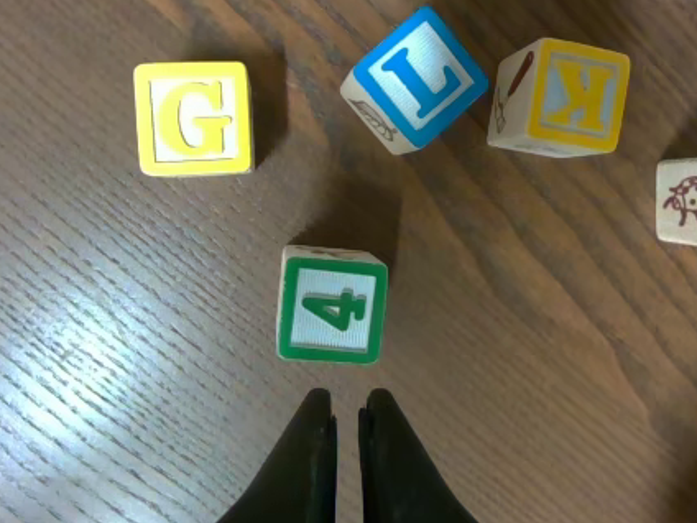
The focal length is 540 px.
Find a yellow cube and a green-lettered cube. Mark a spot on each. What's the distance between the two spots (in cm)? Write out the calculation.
Yellow cube: pixel (561, 79), depth ≈ 15.7 cm
Green-lettered cube: pixel (334, 278), depth ≈ 15.3 cm
Difference in the image plane ≈ 8.9 cm
Depth difference = 15.7 - 15.3 = 0.4 cm
Straight-line distance = sqrt(difference in the image plane^2 + depth difference^2) = sqrt(8.9^2 + 0.4^2) = 8.9 cm
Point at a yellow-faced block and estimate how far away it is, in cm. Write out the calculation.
Position in the image: (193, 92)
Edge pixels: (137, 121), (251, 115)
Span in pixels = sqrt((251 - 137)^2 + (121 - 115)^2) = 114 px
True span ≈ 3.0 cm
Depth = focal length * true span / span in pixels = 540 * 3.0 / 114 = 14.2 cm
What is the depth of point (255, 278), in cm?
18.0
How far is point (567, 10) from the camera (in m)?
0.19
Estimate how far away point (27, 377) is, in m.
0.17
